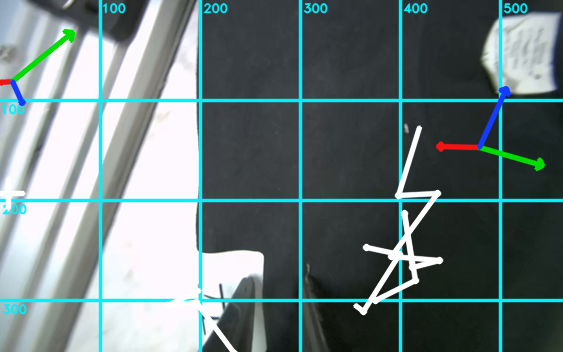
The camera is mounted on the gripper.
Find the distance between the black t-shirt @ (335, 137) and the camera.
~9.8 centimetres.
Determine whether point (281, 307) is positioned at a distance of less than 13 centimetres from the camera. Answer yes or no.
Yes.
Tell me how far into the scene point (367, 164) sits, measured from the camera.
~9.7 centimetres.
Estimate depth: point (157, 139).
~11.2 centimetres.
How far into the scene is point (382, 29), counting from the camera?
~9.9 centimetres.
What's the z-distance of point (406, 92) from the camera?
~9.7 centimetres.
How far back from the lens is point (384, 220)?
~9.5 centimetres.
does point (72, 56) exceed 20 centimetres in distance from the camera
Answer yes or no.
No.
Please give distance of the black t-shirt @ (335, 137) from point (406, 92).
~4.1 centimetres.
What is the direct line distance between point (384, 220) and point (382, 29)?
~8.9 centimetres.
